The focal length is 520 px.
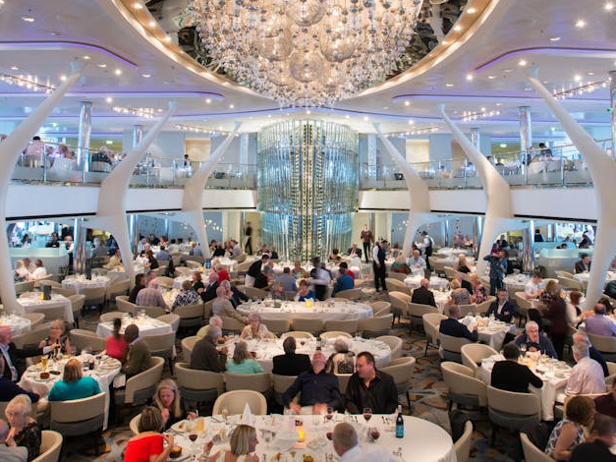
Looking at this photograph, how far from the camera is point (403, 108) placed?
18.8 meters

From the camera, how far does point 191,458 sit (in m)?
4.29

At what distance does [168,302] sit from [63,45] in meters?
5.76

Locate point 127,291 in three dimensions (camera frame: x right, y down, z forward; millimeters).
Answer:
(-4644, 1551, 13612)

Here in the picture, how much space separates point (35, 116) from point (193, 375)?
6645mm

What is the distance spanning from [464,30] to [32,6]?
25.4ft

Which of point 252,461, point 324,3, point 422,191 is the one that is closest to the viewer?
point 252,461

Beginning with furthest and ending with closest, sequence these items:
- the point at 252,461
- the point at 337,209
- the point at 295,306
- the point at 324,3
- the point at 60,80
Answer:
the point at 337,209, the point at 60,80, the point at 295,306, the point at 324,3, the point at 252,461

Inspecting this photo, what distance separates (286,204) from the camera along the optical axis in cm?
2206

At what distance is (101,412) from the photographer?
5.75 meters

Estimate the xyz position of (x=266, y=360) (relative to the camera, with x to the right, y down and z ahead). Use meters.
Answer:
(-0.54, 1.71, 6.95)

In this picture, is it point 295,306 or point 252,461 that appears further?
point 295,306

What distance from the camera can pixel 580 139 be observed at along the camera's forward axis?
9926 millimetres

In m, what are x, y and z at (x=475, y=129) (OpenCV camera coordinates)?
(7.32, -4.45, 22.46)

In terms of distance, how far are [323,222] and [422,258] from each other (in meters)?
5.34

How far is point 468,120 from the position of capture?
69.4 feet

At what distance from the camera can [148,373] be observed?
647 centimetres

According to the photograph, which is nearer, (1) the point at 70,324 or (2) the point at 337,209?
(1) the point at 70,324

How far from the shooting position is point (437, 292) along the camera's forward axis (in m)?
11.5

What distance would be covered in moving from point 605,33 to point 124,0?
28.6ft

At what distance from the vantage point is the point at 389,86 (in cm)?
1493

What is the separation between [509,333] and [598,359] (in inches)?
67.5

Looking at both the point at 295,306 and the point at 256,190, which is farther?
the point at 256,190
